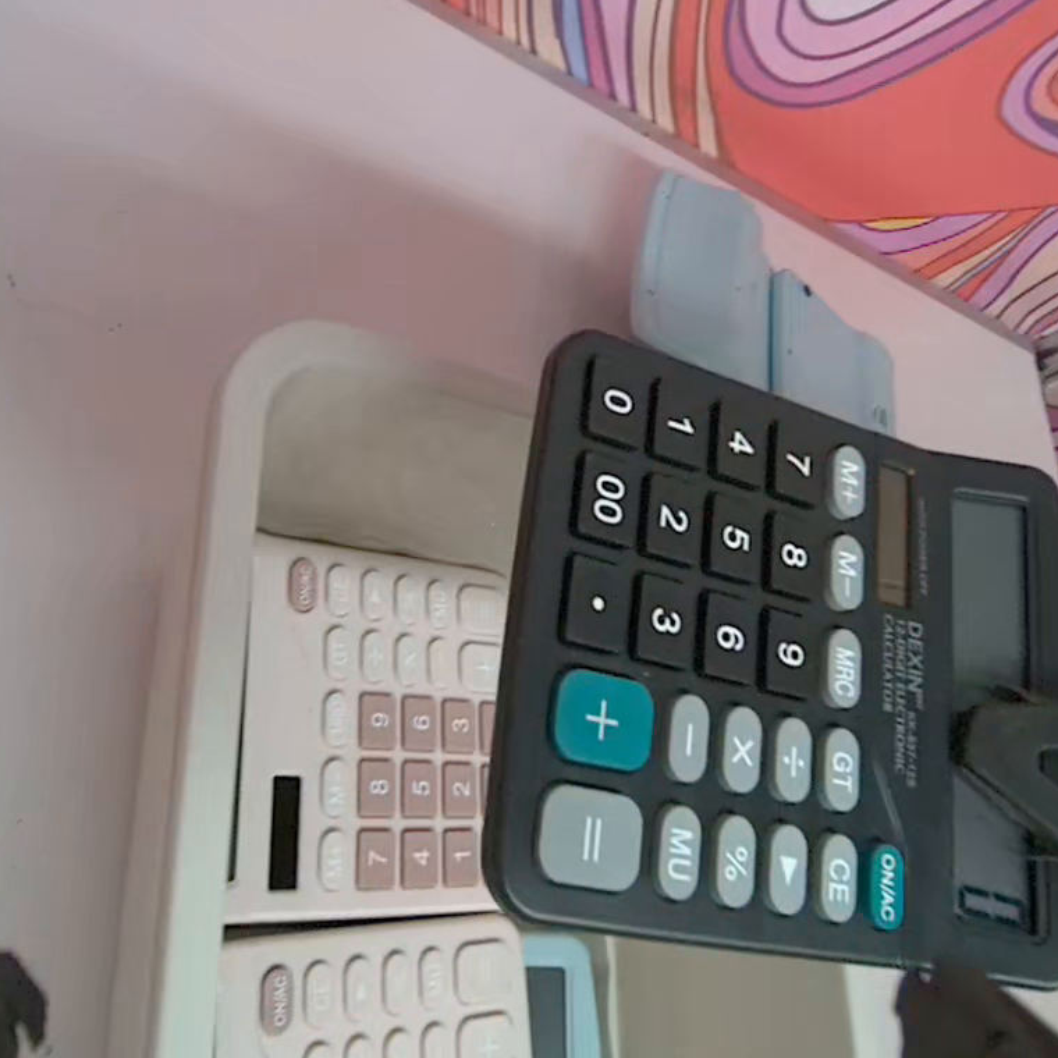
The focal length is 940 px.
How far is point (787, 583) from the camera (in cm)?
22.0
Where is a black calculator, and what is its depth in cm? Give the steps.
Location: (780, 585)
Edges: (770, 951), (836, 419)
Size in pixels = sqrt((836 - 770)^2 + (951 - 419)^2) = 536 px
Actual size ≈ 12.0 cm
Distance = focal length * actual size / size in pixels = 940 * 12.0 / 536 = 21.0 cm
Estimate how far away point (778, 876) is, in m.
0.203
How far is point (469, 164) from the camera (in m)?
0.506
